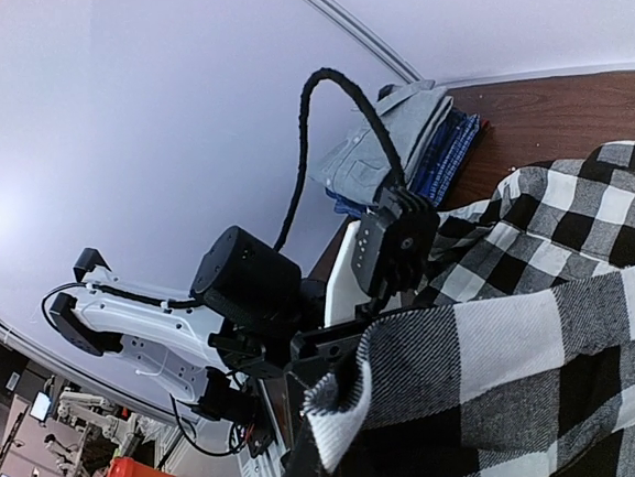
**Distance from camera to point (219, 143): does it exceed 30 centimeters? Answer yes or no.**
Yes.

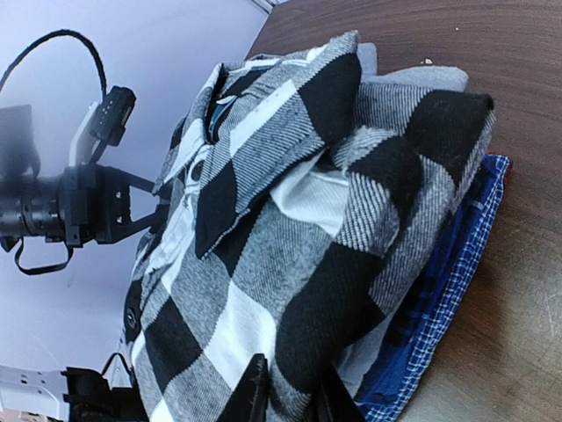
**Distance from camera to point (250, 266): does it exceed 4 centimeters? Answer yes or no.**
Yes.

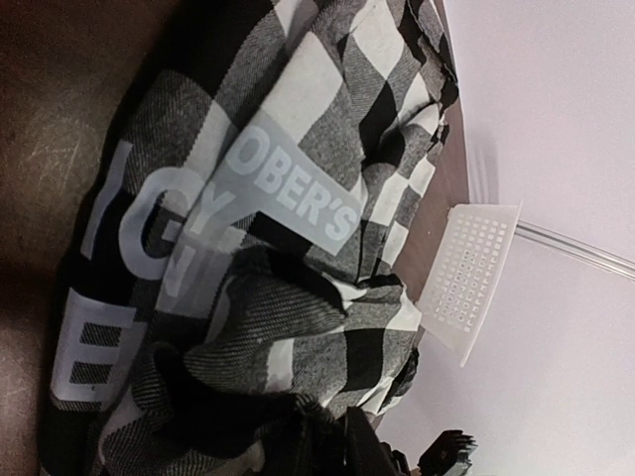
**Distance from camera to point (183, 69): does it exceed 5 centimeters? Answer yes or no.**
Yes.

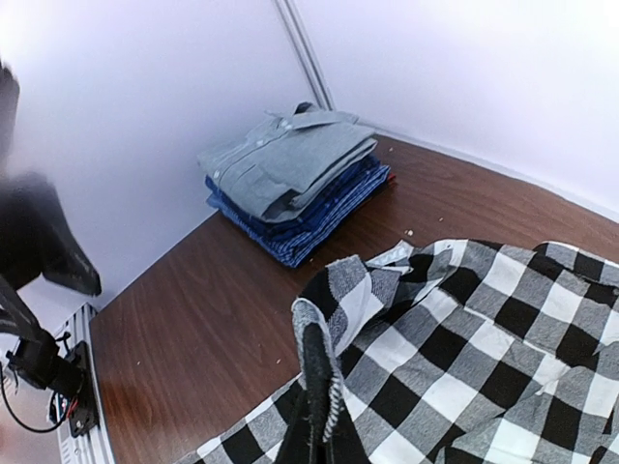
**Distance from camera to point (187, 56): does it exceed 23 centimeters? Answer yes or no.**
Yes.

